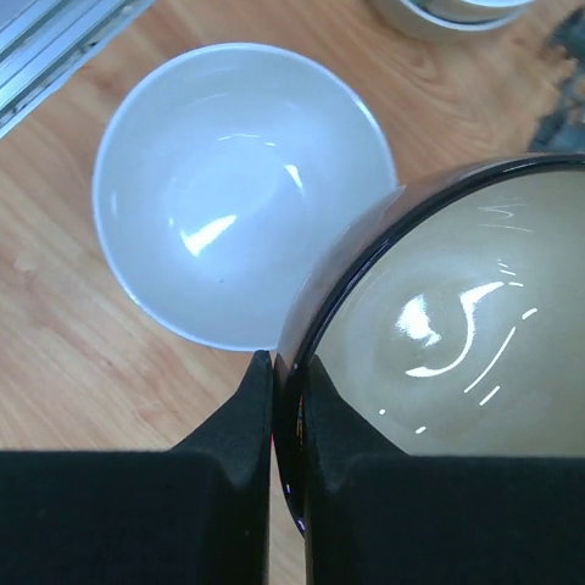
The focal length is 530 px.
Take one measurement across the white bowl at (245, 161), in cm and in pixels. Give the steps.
Physical span ≈ 15.1 cm
Edge pixels: (139, 303), (318, 65)
Span in pixels = √((318 − 139)² + (303 − 65)²) = 298 px
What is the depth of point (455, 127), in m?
0.361
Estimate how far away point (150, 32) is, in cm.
32.2
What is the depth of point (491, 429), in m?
0.178
